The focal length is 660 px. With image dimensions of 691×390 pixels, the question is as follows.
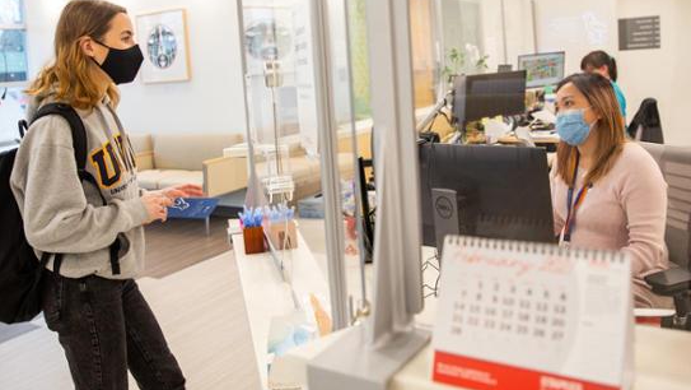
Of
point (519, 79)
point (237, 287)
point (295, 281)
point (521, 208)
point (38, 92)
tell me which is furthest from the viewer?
point (237, 287)

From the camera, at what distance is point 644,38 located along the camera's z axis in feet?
23.4

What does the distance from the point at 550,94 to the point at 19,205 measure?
4.09 meters

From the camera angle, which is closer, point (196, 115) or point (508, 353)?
point (508, 353)

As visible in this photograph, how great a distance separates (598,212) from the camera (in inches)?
65.1

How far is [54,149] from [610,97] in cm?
154

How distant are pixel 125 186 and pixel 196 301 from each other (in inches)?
105

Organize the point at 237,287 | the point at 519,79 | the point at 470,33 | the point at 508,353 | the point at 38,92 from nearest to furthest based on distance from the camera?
1. the point at 508,353
2. the point at 38,92
3. the point at 519,79
4. the point at 237,287
5. the point at 470,33

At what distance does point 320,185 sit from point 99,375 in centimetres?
88

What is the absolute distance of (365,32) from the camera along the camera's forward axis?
990 mm

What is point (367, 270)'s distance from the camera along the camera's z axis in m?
1.08

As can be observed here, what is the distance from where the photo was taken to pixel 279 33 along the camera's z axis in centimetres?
289

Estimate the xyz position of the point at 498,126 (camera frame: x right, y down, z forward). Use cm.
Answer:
(63, -28, 269)

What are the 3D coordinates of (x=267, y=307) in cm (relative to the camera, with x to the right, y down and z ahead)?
(-34, 50, 292)

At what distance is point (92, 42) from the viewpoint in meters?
2.01

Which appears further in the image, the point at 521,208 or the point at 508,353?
the point at 521,208

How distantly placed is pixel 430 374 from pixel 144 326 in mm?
1516

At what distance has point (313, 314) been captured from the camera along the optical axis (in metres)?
2.29

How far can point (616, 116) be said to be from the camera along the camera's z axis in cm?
184

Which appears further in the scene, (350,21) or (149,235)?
(149,235)

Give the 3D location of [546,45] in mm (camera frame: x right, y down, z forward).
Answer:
(2125, -1580, 6900)

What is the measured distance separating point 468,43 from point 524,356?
5290 mm

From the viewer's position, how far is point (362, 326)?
0.94 m
